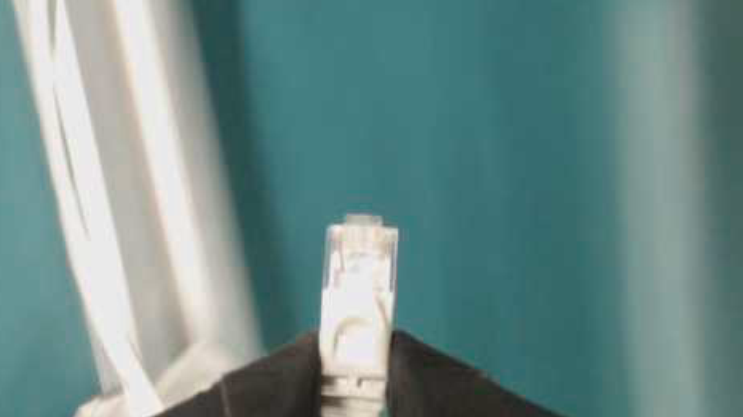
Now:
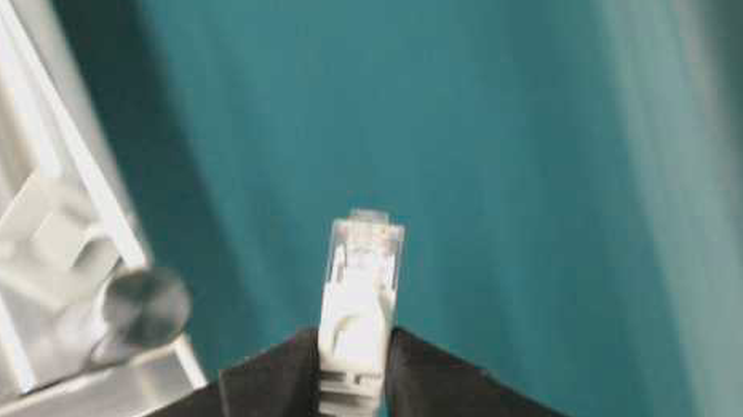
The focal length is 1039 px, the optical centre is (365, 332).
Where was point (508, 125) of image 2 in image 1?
[542, 324]
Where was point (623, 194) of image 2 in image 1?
[622, 386]
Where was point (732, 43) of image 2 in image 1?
[721, 269]
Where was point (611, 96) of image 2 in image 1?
[623, 306]
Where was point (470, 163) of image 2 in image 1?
[509, 353]
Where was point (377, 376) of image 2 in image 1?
moved
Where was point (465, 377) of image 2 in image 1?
on the gripper
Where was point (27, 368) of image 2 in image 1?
out of view
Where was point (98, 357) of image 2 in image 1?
out of view
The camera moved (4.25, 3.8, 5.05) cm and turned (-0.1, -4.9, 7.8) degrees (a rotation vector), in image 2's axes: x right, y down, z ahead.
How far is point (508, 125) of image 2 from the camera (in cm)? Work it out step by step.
Match in image 1: (542, 324)
Lens distortion: small
With the camera's turn undone = (542, 324) rotated by (0.1, 4.9, -7.8) degrees = (632, 292)
Parallax in y = 292 - 125 = 167 px
Pixels from centre = 292 - 332 = -40 px
Depth = (focal length * move down - pixels from centre * move ahead) / parallax = (1039 * 3.8 - (-40) * 5.05) / 167 = (3948.2 - (-202)) / 167 = 4150.2 / 167 = 24.9 cm
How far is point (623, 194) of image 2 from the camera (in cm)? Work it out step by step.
Match in image 1: (622, 386)
Lens distortion: small
With the camera's turn undone = (622, 386) rotated by (0.1, 4.9, -7.8) degrees = (723, 343)
Parallax in y = 343 - 194 = 149 px
Pixels from centre = 343 - 332 = 11 px
Depth = (focal length * move down - pixels from centre * move ahead) / parallax = (1039 * 3.8 - 11 * 5.05) / 149 = (3948.2 - 55.55) / 149 = 3892.65 / 149 = 26.1 cm
